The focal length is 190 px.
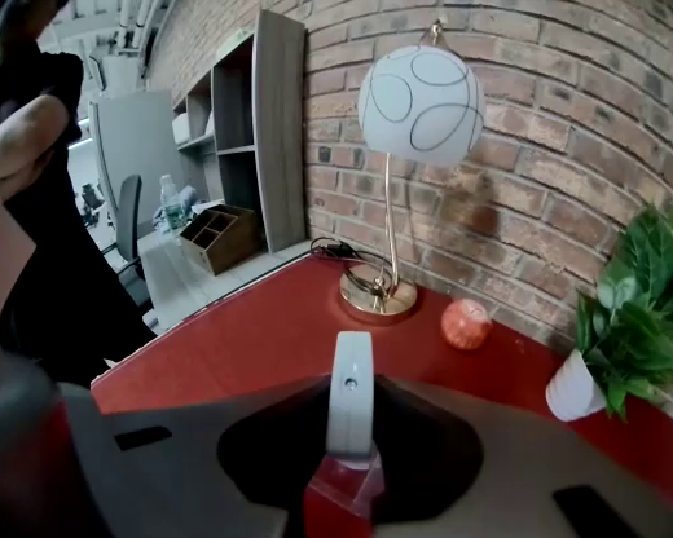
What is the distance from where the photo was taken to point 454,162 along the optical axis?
16.4cm

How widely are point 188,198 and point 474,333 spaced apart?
3.758 ft

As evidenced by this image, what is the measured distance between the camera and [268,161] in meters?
0.43

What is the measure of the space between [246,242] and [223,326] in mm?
279

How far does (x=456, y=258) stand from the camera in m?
0.36

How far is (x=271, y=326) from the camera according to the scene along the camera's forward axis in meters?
0.31

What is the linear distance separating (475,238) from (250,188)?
0.72 m

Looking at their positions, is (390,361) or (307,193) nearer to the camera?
(390,361)

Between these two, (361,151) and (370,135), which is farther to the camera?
(361,151)

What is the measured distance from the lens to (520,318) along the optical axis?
30.1 cm

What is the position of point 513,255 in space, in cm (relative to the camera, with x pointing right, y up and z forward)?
(32.7, 3.1, 27.9)

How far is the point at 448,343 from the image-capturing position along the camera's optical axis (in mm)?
278

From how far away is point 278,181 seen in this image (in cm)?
48.1

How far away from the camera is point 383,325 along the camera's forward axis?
31.5 cm

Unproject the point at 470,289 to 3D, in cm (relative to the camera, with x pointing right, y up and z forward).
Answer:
(29.0, -4.1, 36.3)

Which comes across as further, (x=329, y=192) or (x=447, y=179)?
(x=329, y=192)

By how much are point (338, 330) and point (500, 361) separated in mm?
283

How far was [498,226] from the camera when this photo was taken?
0.923ft

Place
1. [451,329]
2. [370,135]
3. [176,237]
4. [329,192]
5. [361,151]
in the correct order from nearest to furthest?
[370,135], [451,329], [361,151], [329,192], [176,237]

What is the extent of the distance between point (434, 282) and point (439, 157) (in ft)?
1.06

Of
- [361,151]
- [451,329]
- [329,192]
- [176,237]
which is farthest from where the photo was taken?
[176,237]

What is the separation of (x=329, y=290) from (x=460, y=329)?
0.25m

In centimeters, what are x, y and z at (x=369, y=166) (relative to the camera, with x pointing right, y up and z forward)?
(7.0, 23.0, 40.3)
